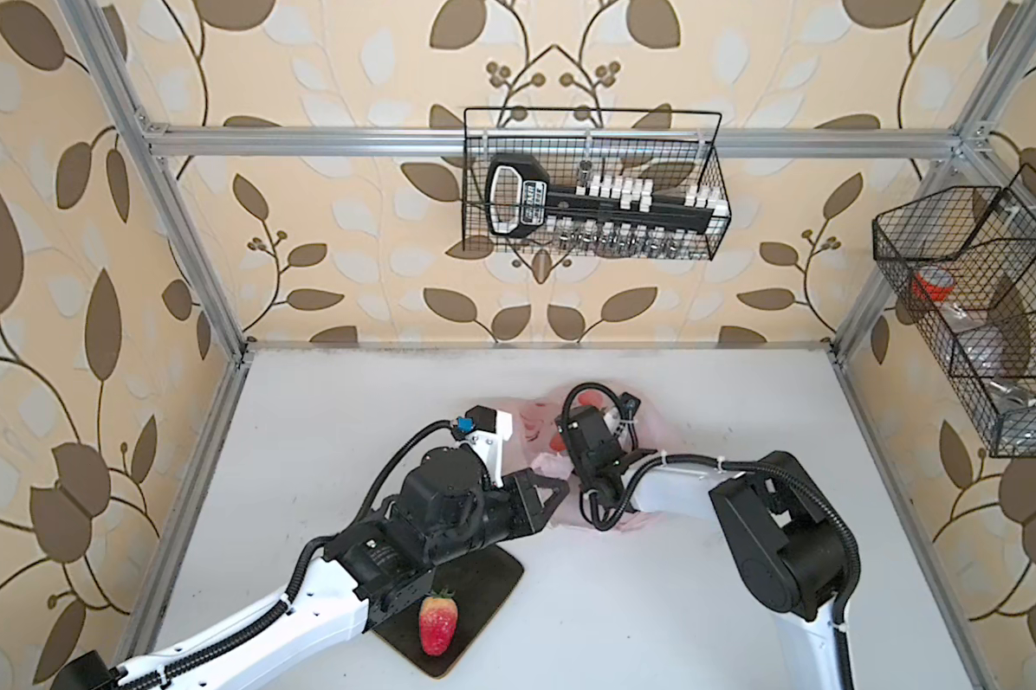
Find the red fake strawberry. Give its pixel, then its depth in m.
(439, 612), 0.849 m
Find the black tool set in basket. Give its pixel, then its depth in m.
(521, 200), 0.860 m
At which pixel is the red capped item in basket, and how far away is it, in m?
(935, 282), 0.899 m
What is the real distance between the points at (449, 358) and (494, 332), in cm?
10.7
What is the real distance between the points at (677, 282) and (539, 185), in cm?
42.0
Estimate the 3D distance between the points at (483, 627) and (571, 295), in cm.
61.5
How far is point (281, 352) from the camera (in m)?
1.234
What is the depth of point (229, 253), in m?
1.116
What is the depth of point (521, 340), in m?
1.263
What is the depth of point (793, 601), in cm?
56.2
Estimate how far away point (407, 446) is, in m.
0.746
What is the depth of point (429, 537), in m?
0.567
